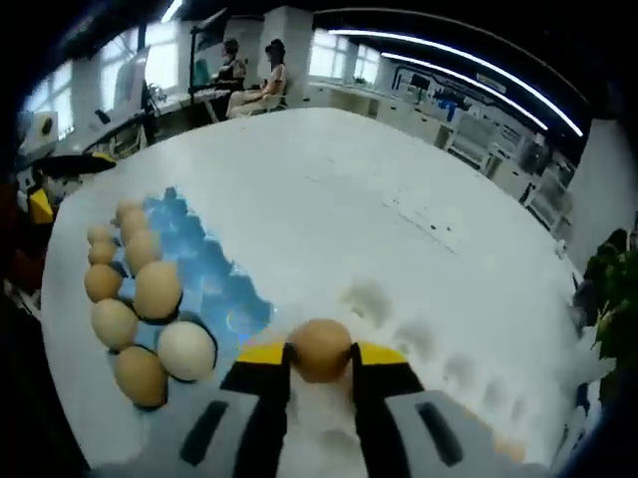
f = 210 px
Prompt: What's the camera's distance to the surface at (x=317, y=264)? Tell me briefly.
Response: 8.2 inches or so.

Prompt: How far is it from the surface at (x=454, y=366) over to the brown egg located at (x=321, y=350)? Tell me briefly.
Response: Around 5.6 inches.

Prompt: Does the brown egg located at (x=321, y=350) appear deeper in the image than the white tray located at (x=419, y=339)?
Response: no

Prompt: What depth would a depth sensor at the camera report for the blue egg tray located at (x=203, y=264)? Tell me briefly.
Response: Looks like 6.5 inches.

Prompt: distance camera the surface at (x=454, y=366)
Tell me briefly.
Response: The camera is 5.7 inches from the surface at (x=454, y=366).

